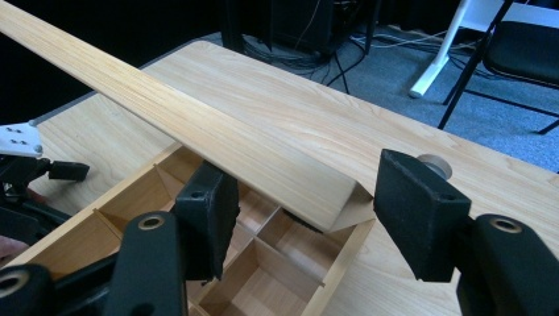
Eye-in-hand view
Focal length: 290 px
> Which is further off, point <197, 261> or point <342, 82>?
point <342, 82>
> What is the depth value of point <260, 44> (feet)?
5.9 feet
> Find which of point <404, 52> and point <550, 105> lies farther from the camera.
point <404, 52>
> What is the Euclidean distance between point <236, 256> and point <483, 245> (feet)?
0.7 feet
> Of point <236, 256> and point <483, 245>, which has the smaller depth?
point <483, 245>
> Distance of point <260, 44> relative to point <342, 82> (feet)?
1.9 feet
